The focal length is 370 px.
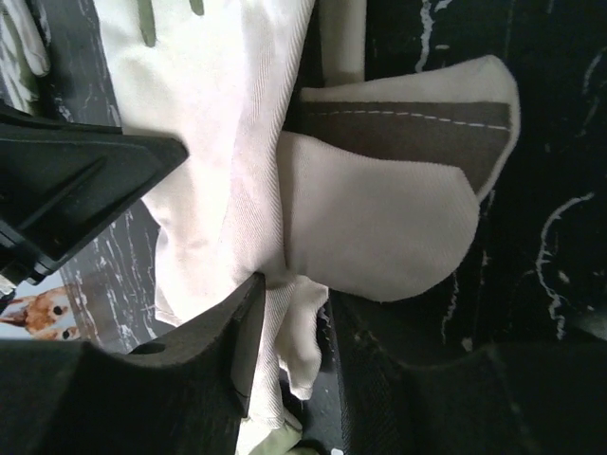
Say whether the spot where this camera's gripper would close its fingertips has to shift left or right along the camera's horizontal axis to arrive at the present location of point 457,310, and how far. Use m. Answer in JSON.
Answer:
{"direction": "right", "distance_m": 0.051}

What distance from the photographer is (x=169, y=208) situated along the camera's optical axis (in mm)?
196

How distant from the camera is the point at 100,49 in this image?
0.785 feet

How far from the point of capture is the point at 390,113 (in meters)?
0.106

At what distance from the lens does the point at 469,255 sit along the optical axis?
0.110 metres

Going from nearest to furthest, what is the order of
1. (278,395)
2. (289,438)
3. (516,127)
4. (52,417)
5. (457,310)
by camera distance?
(52,417), (516,127), (457,310), (278,395), (289,438)

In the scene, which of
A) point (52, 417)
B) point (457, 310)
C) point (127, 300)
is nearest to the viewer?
point (52, 417)

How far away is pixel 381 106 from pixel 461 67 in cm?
2.3

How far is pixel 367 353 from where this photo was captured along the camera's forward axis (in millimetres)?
75

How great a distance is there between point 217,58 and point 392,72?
7.4 centimetres

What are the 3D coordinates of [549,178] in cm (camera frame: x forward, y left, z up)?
(9.0, -6.0, 1.3)

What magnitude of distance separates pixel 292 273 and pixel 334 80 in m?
0.068

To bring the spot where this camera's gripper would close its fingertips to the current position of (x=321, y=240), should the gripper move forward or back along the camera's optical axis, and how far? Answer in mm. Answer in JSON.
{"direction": "back", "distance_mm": 27}

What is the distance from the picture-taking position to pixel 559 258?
9.4 cm

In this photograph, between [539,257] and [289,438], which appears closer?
[539,257]

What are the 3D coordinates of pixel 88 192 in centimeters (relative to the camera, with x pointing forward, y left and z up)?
(17.6, 10.3, 1.8)

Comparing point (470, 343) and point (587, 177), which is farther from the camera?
point (470, 343)

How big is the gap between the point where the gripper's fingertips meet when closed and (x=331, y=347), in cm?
4.0

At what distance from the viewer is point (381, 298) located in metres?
0.118

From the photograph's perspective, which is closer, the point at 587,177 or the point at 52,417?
the point at 52,417

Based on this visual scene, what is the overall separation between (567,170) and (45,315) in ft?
2.397

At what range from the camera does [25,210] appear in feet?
0.550

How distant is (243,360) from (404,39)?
0.324 ft

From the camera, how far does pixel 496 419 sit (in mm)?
32

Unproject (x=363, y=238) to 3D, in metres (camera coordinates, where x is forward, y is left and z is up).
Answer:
(0.114, -0.018, -0.002)

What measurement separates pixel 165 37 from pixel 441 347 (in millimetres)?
159

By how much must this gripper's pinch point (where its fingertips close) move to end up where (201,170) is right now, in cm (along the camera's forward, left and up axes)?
(3.0, 4.7, 4.9)
